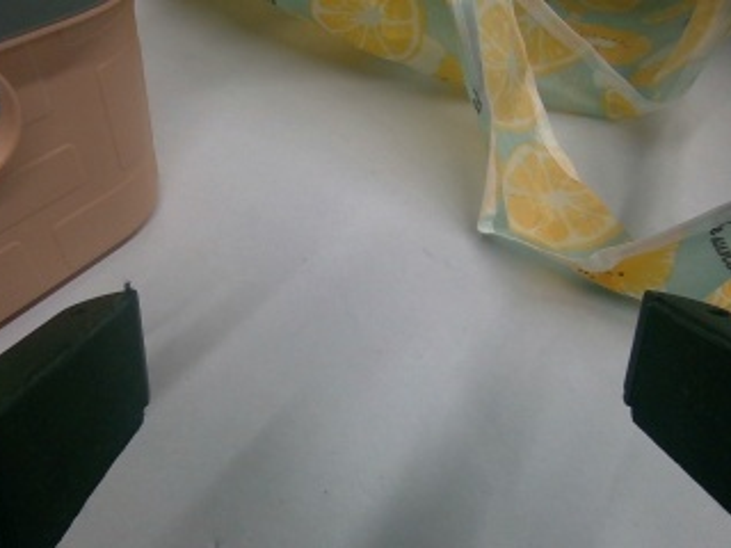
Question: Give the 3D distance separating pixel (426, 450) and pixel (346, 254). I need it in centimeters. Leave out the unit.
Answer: 6.8

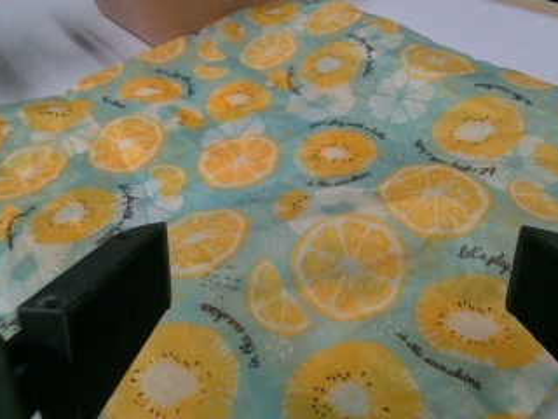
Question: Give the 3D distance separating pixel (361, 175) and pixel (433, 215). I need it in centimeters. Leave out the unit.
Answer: 4.6

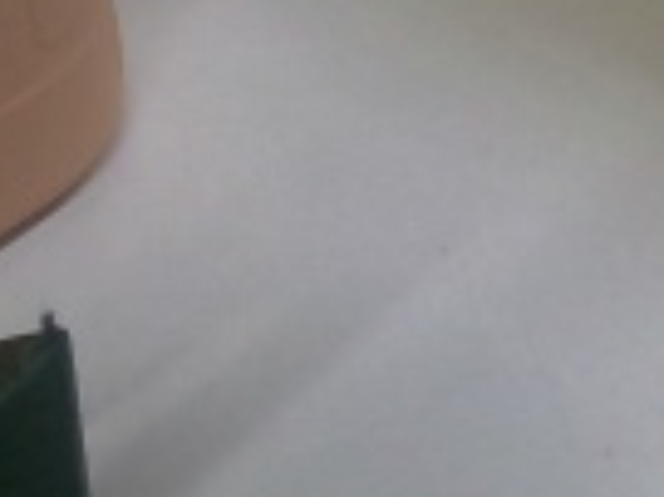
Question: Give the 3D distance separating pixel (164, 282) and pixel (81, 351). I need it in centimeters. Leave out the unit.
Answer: 1.5

